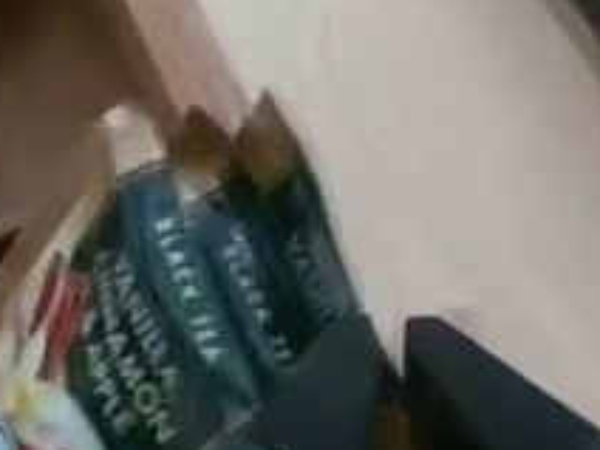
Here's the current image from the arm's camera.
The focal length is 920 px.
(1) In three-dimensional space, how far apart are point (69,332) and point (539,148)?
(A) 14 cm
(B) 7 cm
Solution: (A)
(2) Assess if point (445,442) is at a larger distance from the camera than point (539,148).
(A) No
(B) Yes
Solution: (A)
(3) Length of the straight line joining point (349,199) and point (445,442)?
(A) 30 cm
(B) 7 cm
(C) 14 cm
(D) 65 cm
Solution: (C)
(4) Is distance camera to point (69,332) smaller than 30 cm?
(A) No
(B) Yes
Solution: (B)
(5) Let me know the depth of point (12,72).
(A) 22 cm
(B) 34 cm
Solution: (A)
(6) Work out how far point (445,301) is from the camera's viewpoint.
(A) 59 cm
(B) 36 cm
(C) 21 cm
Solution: (C)
